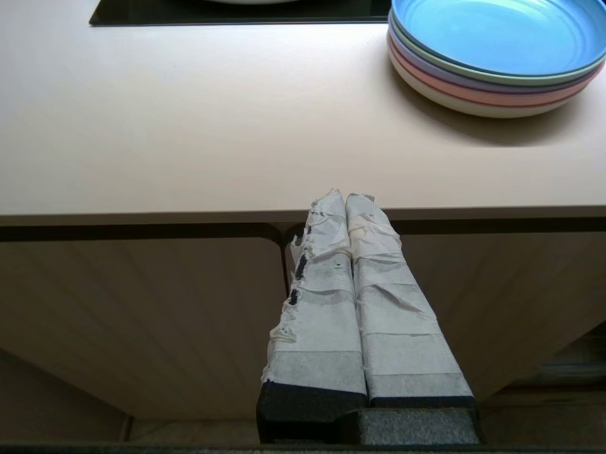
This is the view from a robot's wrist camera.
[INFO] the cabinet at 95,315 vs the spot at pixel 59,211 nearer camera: the spot at pixel 59,211
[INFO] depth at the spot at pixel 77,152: 36.3 centimetres
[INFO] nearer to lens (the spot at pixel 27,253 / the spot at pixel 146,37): the spot at pixel 27,253
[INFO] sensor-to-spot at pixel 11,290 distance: 42.7 centimetres
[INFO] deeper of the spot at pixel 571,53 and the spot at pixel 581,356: the spot at pixel 581,356
